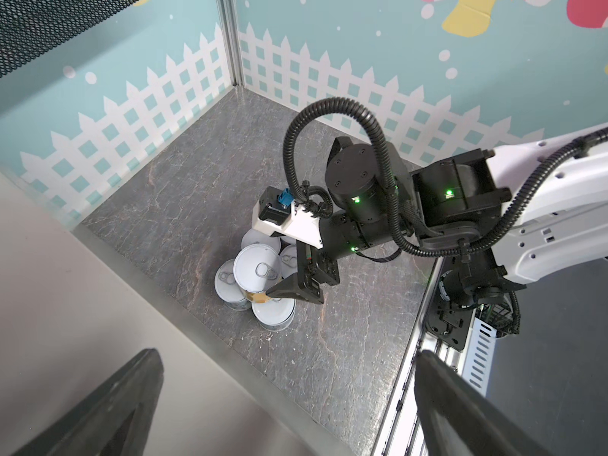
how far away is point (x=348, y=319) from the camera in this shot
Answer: From the lens, point (x=348, y=319) is about 49 centimeters away.
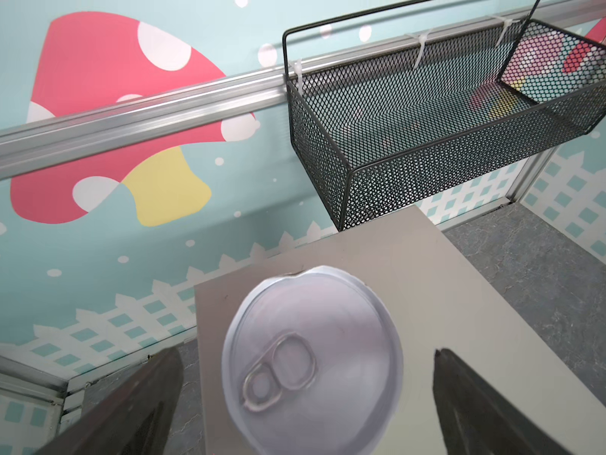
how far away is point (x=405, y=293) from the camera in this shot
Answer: From the lens, point (x=405, y=293) is about 19 centimeters away.
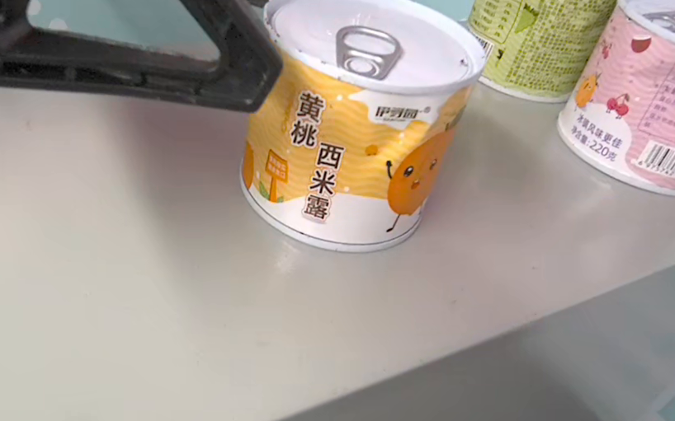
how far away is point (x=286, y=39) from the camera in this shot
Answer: From the lens, point (x=286, y=39) is about 18 centimeters away.
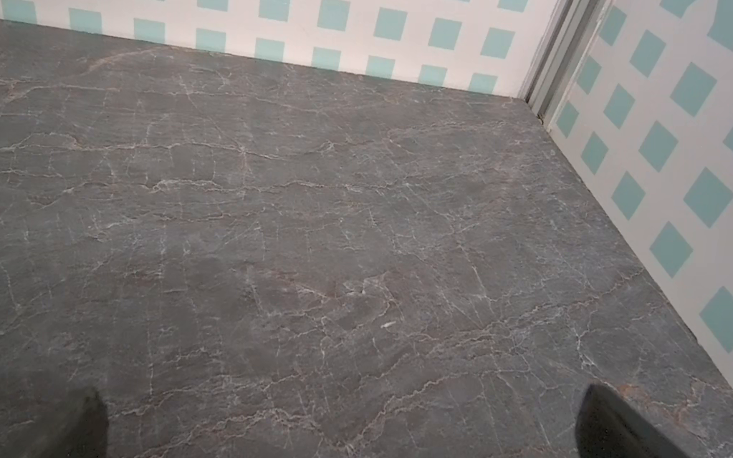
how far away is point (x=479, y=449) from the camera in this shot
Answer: From the lens, point (x=479, y=449) is about 23 centimeters away.
